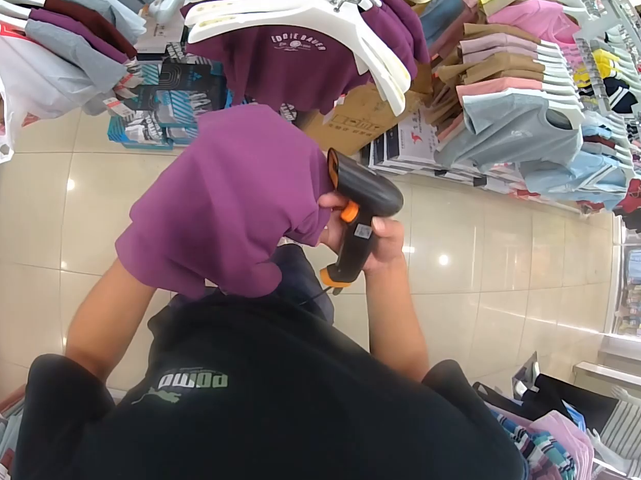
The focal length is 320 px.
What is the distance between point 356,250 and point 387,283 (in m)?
0.087

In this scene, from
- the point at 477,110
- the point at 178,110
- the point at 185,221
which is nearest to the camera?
the point at 185,221

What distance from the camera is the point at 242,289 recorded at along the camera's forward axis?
1.257 ft

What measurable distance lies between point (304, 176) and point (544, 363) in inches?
101.76

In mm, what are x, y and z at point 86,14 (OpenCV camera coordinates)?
(-376, -390, 316)

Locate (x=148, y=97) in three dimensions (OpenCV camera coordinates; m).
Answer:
(-0.614, -0.532, 0.946)

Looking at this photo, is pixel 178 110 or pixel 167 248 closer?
pixel 167 248

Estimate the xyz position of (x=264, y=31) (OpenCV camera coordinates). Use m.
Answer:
(-0.092, -0.396, 0.498)

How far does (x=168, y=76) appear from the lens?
87.0 cm

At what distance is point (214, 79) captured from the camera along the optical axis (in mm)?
920

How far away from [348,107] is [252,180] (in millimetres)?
833

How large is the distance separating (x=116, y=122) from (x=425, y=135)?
1191 mm

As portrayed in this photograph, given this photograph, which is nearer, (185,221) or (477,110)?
(185,221)

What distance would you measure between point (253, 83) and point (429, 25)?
62.2 cm

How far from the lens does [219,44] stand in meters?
0.460

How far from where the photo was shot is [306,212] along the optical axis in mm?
292

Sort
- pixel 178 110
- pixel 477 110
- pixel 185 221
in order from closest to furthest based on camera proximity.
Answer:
pixel 185 221
pixel 477 110
pixel 178 110

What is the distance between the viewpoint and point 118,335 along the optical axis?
308mm

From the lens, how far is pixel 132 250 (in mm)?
294

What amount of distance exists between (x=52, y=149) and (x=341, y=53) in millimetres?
1317

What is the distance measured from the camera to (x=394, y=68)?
1.504 feet

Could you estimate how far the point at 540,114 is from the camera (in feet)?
1.859
